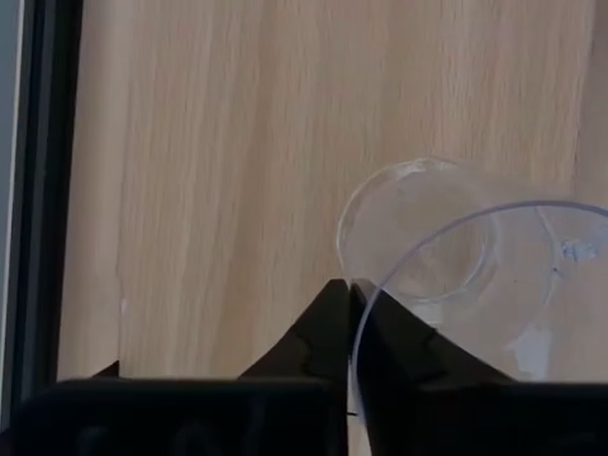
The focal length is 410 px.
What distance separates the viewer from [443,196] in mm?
164

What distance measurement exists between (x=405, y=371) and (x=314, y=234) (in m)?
0.114

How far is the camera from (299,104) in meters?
0.173

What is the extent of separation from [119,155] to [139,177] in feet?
0.092

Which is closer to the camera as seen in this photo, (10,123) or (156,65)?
(156,65)

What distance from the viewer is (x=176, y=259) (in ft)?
0.611

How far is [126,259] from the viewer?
0.191m

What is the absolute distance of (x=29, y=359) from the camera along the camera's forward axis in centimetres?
22.9

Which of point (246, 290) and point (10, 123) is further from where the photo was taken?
point (10, 123)

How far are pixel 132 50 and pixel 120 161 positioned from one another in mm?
53

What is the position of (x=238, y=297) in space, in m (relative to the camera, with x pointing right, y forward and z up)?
(-0.029, 0.182, -0.031)

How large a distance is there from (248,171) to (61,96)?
122 mm

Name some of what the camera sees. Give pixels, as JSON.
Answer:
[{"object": "small clear cup", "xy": [506, 291]}]

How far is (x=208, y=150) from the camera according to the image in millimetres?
184

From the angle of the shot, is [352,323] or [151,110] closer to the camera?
[352,323]

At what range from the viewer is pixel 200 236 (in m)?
0.184

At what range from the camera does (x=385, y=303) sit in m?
0.088

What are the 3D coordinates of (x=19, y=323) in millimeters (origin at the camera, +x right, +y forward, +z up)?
(-157, 230, -53)
